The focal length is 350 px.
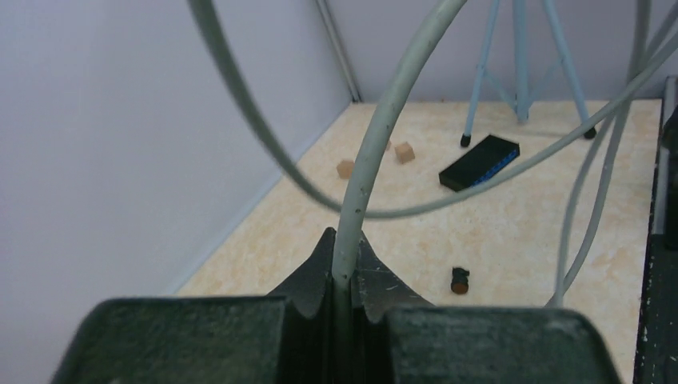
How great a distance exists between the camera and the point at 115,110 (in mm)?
597

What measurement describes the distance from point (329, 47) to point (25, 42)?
2.226ft

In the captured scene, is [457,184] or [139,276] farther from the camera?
[139,276]

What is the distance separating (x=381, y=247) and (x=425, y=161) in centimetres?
22.9

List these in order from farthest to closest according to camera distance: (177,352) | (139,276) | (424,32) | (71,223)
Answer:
(139,276) → (71,223) → (424,32) → (177,352)

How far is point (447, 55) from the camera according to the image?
850mm

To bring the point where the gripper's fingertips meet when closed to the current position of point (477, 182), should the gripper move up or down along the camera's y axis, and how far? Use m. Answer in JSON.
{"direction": "up", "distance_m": 0.036}

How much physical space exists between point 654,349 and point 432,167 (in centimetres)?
42.8

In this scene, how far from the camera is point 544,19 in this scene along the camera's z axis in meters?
0.68

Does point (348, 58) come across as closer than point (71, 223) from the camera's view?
No

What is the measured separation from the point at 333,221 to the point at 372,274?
0.60 meters

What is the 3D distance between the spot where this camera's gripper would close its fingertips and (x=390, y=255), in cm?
44.3

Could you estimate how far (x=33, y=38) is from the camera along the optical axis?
0.50 meters

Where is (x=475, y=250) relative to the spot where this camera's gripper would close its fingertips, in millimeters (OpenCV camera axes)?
(199, 70, 375)

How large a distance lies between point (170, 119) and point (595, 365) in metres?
0.76

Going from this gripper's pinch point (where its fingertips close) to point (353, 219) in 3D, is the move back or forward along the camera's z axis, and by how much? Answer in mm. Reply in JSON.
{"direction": "back", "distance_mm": 50}

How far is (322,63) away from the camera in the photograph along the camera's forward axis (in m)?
0.98

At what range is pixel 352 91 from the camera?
1.08 meters

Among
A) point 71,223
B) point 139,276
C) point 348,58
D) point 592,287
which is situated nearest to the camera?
point 592,287

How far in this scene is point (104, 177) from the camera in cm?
59.8

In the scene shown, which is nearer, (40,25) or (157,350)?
(157,350)

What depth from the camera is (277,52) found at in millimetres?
852

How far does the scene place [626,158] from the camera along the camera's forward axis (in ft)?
1.80

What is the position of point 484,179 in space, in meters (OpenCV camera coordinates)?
(0.247, -0.022, 0.608)

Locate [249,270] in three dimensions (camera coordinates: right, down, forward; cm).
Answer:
(-18.4, 15.2, 66.8)

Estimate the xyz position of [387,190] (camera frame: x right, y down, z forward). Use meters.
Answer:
(0.086, -0.004, 0.698)

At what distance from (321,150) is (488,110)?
0.41 meters
